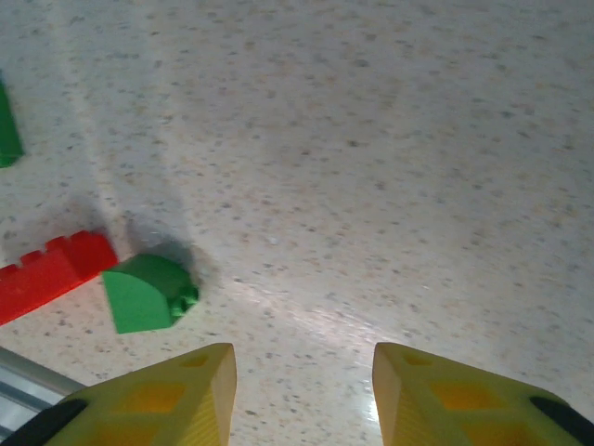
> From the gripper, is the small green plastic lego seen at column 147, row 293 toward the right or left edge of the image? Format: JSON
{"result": "left"}
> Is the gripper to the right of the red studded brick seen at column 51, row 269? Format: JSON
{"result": true}
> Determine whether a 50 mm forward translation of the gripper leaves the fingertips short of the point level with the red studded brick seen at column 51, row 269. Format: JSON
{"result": true}
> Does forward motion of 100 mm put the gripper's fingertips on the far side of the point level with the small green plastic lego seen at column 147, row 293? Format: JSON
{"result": true}
